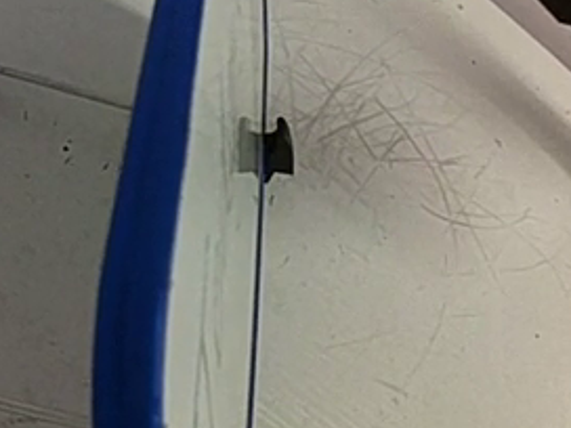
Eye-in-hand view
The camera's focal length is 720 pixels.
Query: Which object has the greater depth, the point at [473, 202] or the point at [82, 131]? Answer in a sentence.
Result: The more distant is the point at [473, 202].
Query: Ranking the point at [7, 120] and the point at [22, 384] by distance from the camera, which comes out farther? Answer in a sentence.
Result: I'd go with the point at [7, 120].
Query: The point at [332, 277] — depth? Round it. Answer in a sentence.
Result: Its depth is about 36cm.
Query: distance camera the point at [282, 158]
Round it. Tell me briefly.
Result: 38cm, roughly.
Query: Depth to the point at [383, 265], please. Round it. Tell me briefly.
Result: Somewhere near 39cm.
